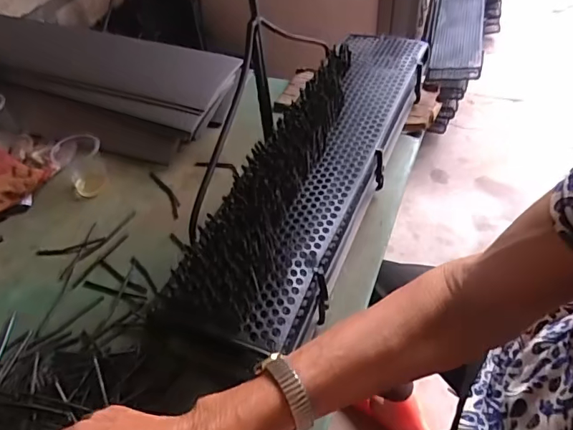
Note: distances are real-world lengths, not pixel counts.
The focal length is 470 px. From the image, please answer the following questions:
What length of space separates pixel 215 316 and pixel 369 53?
1.757 feet

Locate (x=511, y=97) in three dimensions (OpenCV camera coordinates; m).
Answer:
(0.849, -0.442, 1.764)

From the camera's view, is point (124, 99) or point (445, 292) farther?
point (124, 99)

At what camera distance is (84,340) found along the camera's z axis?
54.5cm

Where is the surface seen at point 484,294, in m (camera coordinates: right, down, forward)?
(0.144, 0.058, 0.339)

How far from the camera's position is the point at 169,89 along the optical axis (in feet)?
3.019

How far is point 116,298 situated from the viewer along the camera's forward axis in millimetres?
583

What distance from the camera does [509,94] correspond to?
69.86 inches

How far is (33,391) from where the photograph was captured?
1.608 ft

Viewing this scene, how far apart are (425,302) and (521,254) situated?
7.9 centimetres

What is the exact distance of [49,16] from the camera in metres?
1.338

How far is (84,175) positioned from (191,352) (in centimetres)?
36.1

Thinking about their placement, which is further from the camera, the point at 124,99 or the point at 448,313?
the point at 124,99

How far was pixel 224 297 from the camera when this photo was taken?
0.435m

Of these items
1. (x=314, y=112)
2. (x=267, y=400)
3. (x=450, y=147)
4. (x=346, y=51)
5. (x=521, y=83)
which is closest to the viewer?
(x=267, y=400)

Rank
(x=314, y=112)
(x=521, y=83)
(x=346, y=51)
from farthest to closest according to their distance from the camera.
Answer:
(x=521, y=83) > (x=346, y=51) > (x=314, y=112)

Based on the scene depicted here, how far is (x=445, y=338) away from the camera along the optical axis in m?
0.355

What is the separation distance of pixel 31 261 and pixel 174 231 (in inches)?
7.61

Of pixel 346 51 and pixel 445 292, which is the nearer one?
pixel 445 292

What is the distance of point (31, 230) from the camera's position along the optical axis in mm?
676

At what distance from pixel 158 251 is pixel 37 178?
0.786ft

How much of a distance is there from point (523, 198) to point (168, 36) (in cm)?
124.9

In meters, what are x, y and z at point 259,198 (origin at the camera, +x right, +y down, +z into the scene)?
(-0.030, -0.018, 0.515)
